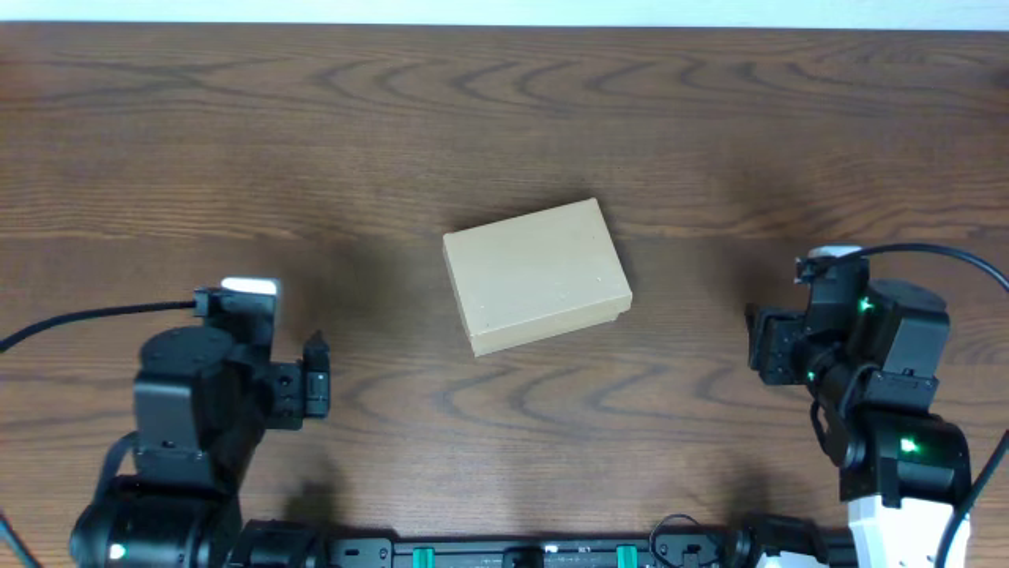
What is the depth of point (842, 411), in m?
0.54
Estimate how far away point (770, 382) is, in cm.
67.4
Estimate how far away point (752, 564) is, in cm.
69.4
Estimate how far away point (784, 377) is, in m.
0.67
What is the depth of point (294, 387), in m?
0.58
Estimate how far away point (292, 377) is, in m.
0.58
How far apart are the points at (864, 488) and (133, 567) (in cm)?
47.4
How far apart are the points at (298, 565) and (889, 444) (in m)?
0.51
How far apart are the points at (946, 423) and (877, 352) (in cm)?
6.7
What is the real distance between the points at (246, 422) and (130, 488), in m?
0.10
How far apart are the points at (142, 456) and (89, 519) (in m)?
0.05
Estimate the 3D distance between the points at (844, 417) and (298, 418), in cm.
42.7
